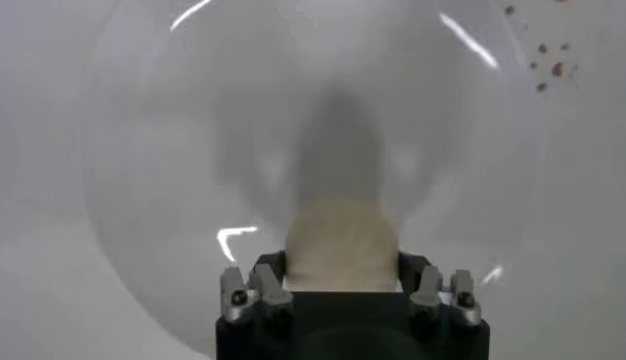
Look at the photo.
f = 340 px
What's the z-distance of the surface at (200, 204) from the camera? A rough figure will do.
About 25 cm from the camera.
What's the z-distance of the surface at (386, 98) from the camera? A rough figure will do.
About 25 cm from the camera.
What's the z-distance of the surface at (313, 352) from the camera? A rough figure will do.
About 13 cm from the camera.
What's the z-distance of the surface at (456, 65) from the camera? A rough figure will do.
About 24 cm from the camera.
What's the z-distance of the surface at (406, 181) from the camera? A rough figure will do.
About 26 cm from the camera.
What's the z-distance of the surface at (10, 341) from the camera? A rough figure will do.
About 26 cm from the camera.
